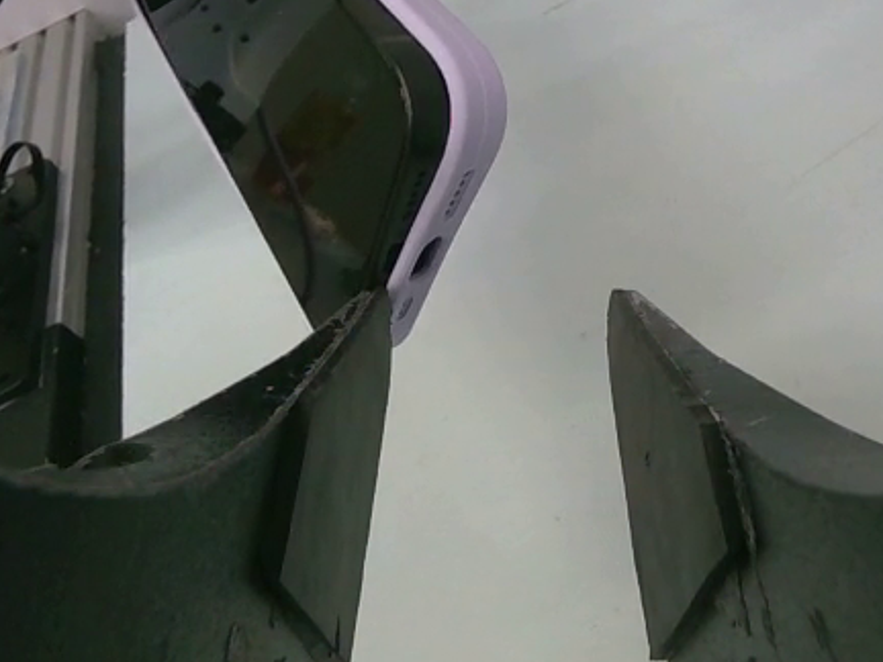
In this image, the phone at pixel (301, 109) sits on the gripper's left.
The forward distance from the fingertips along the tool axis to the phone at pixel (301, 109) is 2.7 cm.
